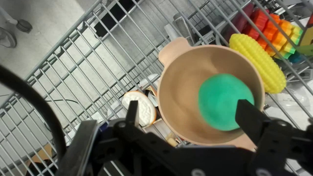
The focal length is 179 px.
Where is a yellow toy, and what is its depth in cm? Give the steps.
Location: (258, 62)
Opposite edges: (235, 33), (281, 90)
Size in the image = √((281 − 235)² + (90 − 33)²) = 73 px
Actual size ≈ 9.0 cm
Depth = focal length × actual size / size in the image = 179 × 9.0 / 73 = 22.1 cm
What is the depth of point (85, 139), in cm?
9.7
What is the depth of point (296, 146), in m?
0.11
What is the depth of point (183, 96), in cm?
25.7
